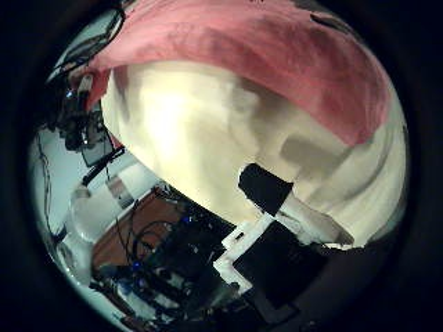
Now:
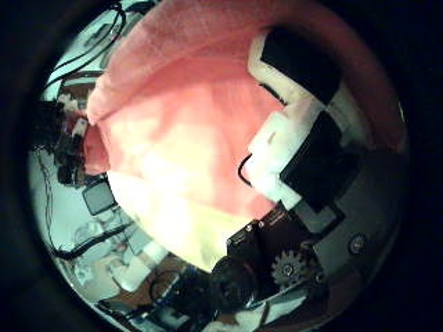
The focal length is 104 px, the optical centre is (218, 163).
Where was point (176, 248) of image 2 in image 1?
[163, 149]
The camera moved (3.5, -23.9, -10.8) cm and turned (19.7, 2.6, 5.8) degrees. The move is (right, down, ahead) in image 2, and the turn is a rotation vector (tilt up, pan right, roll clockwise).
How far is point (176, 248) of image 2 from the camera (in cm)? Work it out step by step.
Same point in image 1: (163, 149)
Lens distortion: too large to triangulate
Depth by eye ≈ 27.1 cm
